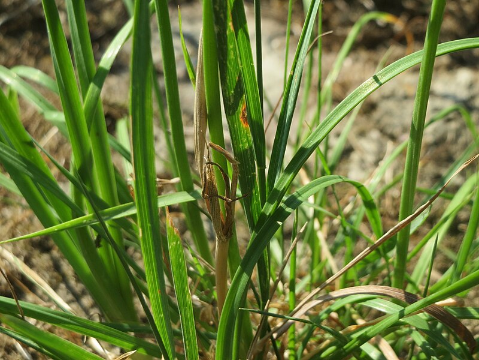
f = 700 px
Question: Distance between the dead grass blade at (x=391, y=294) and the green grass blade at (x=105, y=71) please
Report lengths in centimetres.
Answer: 12.8 cm

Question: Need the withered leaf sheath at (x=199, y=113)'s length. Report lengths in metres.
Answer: 0.049 m

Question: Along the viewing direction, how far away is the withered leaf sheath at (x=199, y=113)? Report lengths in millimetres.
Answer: 227 mm

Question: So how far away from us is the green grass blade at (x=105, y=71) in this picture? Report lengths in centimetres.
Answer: 25.3 cm

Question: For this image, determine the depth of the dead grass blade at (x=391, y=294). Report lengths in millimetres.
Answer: 242 mm

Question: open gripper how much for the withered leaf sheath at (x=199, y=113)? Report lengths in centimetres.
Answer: 0.4 cm

